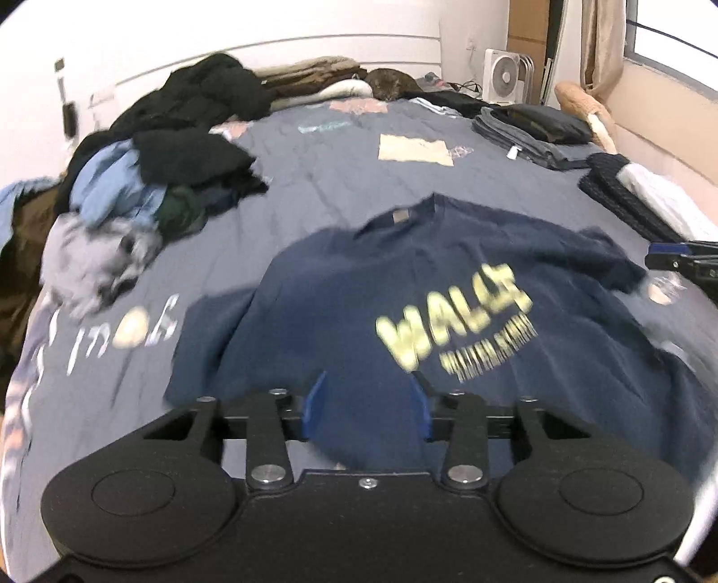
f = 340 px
1. Please report the distance between the lens and point (176, 110).
94.8cm.
2. Give me the range from the camera to point (418, 475).
6.2cm.
3. Given 70cm, is the flat T-shirt @ (404, 314) nearer the camera than that? Return a boolean.
True
4. What depth does the camera see point (453, 280) at?
43.0cm.
5. Please estimate how far point (453, 280) lies from the flat T-shirt @ (404, 314).
9.1cm.
6. Point (453, 448) and point (176, 343): which of them is farther from the lens?
Point (176, 343).
